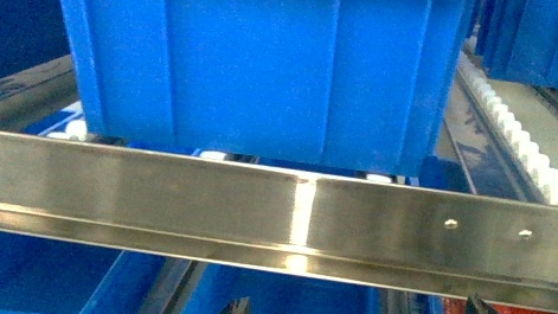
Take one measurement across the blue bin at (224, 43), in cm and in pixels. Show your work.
Real span ≈ 30.4 cm
Endpoints: (68, 25), (453, 71)
Apparent span = √((453 - 68)² + (71 - 25)²) = 388 px
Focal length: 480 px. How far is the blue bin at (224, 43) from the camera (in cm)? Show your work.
Depth = focal length × real span / apparent span = 480 × 30.4 / 388 = 37.6 cm
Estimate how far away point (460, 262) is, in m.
0.376
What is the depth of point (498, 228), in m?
0.356
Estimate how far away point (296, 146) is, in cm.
40.7
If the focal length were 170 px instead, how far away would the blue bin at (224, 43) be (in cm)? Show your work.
Depth = focal length × real span / apparent span = 170 × 30.4 / 388 = 13.3 cm
